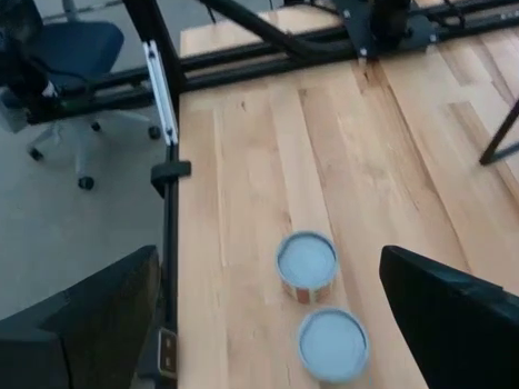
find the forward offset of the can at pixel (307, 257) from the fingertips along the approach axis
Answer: ~23.6 cm
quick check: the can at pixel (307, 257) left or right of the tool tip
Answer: Right
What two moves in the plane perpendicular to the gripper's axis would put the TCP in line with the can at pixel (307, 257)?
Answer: Right by 5.8 cm, then down by 13.6 cm
